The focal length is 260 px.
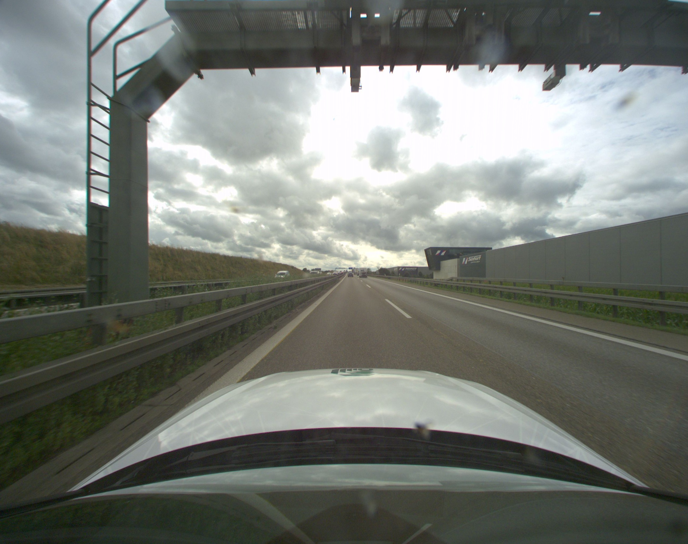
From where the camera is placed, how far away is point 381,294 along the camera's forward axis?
18.3 meters

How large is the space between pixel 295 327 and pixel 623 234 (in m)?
78.7

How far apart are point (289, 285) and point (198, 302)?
6.68 meters

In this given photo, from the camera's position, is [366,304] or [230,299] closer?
[230,299]

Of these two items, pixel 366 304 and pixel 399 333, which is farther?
pixel 366 304

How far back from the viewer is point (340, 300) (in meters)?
14.5

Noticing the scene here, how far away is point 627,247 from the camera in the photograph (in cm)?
5525

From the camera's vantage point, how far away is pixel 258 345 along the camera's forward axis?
18.3 ft

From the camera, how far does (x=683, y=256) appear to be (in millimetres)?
45801

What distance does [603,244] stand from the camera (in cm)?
6051

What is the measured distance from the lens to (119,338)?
3.32 metres

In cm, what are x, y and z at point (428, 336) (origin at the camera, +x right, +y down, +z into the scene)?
(187, 153, 607)

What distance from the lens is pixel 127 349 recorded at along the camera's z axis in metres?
2.96

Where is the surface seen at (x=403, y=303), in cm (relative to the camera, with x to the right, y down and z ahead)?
(264, 160, 1248)

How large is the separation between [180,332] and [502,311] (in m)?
10.2

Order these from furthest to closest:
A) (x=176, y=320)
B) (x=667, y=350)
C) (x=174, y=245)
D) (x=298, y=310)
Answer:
(x=174, y=245), (x=298, y=310), (x=667, y=350), (x=176, y=320)

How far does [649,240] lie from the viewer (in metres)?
50.8

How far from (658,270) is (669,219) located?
30.9 feet

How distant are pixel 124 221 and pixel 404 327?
6.39m

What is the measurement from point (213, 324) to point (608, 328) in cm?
961

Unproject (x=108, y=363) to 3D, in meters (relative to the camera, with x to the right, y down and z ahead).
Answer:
(-2.55, 0.97, 2.72)

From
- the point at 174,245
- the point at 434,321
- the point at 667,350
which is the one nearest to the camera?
the point at 667,350

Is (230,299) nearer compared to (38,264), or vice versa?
(230,299)
